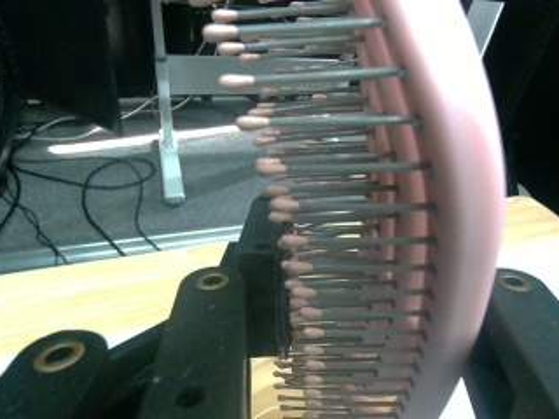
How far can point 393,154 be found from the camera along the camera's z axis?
2.34 inches

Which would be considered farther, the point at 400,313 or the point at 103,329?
the point at 103,329

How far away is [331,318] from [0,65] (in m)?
1.85

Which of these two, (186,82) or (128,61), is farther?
(128,61)

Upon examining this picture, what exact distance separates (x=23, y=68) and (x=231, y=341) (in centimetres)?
200.1

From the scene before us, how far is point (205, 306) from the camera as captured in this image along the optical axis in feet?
0.23

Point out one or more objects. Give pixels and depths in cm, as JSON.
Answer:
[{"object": "brush", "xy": [451, 175], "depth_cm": 5.3}]

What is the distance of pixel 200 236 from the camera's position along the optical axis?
4.153ft

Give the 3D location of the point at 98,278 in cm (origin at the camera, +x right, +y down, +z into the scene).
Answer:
(-15.9, 6.1, 34.5)

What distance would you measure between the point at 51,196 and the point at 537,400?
1534 millimetres

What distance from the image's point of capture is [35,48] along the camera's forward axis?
1529 millimetres

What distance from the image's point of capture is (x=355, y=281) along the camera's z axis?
0.231ft

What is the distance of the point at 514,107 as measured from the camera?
1208 mm

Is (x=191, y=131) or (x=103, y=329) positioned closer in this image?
(x=103, y=329)

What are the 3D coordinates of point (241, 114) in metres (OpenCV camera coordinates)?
(-0.190, -0.492, 1.980)

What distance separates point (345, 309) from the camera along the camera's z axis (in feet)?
0.23

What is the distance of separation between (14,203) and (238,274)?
58.79 inches

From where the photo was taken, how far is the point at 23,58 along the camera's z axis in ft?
5.27
